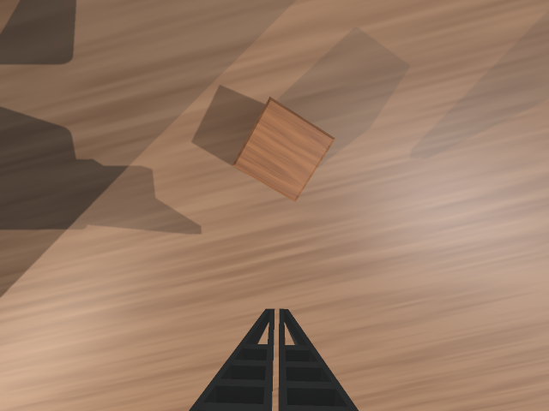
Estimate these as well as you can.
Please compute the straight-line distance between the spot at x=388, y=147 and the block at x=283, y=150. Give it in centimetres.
About 6.3 centimetres.
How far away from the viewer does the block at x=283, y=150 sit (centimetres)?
Roughly 10.0 centimetres from the viewpoint.
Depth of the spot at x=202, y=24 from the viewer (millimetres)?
115 millimetres from the camera.
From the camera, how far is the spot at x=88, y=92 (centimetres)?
Depth: 12.1 centimetres.
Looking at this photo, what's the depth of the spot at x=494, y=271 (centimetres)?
15.0 centimetres, roughly.
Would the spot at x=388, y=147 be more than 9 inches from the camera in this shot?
No
